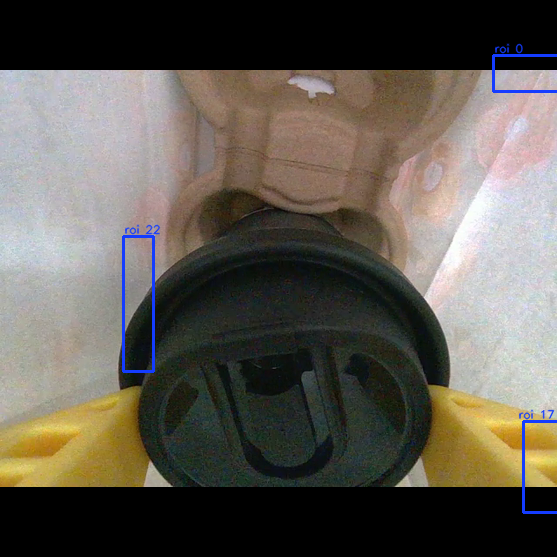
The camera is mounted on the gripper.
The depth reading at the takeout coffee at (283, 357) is 3.1 inches.
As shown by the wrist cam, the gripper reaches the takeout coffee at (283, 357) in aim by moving up.
